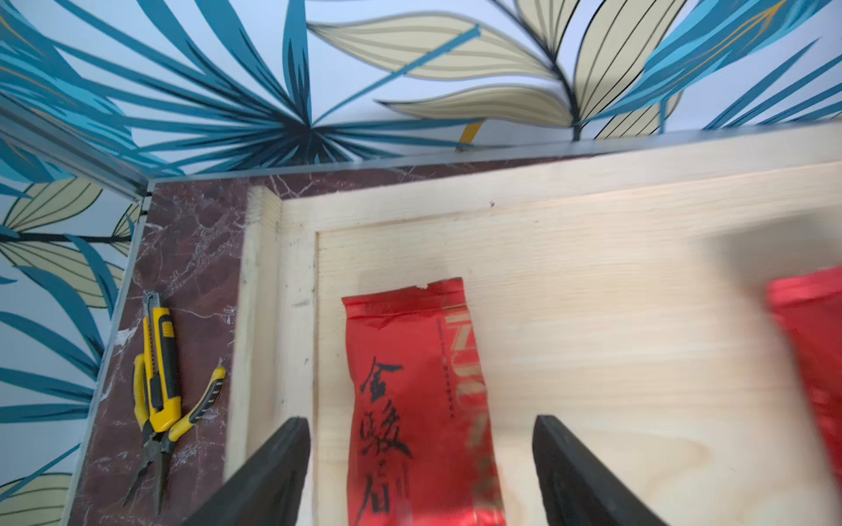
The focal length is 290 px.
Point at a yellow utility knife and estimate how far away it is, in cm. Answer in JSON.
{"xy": [159, 333], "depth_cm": 35.7}
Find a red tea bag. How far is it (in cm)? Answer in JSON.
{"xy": [422, 468], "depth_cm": 10.5}
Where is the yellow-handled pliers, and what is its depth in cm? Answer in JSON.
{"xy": [159, 442], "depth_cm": 32.8}
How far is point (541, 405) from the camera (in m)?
0.12
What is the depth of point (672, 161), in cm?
14.2
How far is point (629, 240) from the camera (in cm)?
13.8
